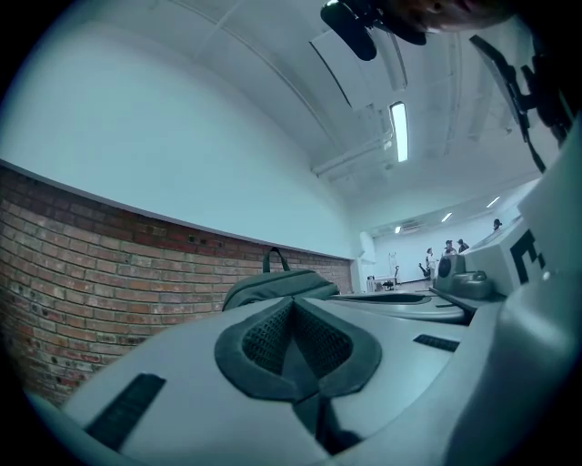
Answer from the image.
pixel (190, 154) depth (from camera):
68 centimeters
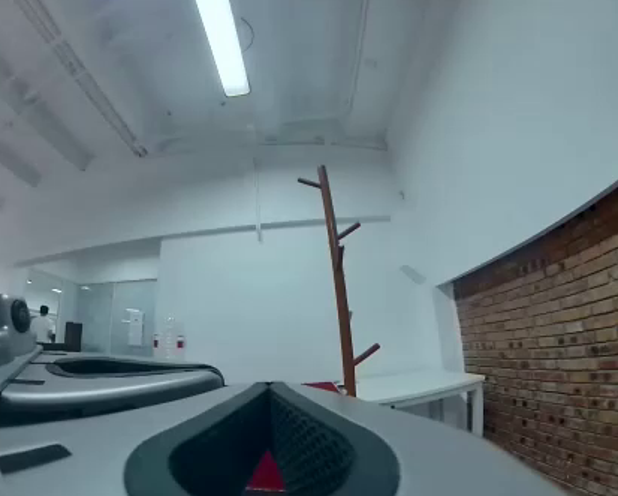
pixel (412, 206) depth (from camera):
205 centimeters
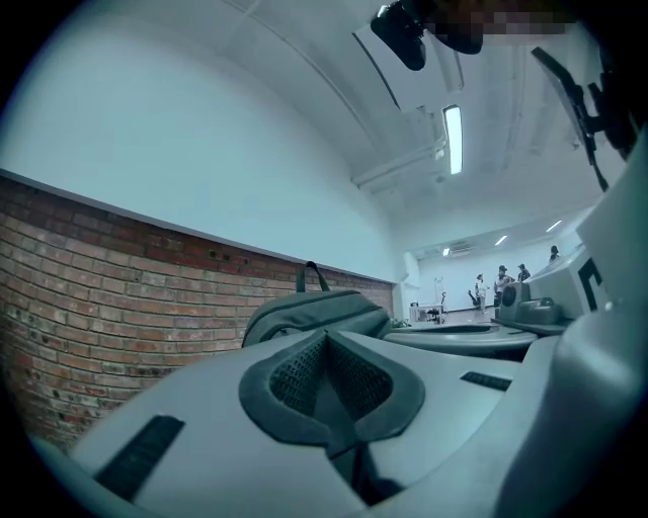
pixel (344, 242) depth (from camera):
156 centimeters
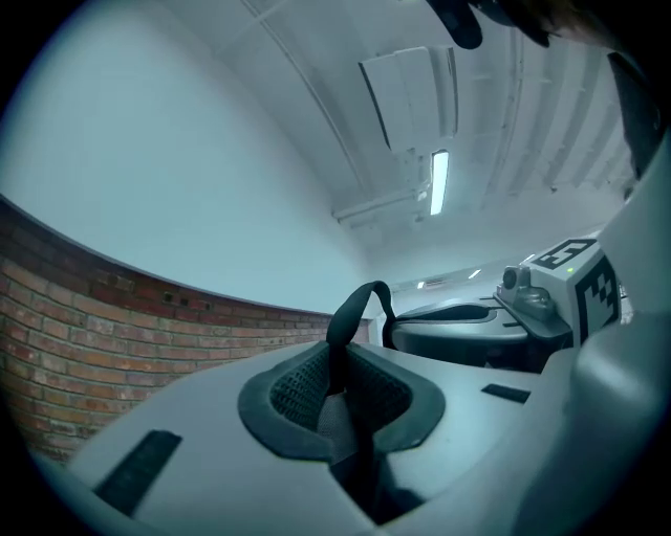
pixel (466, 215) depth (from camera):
291 centimeters
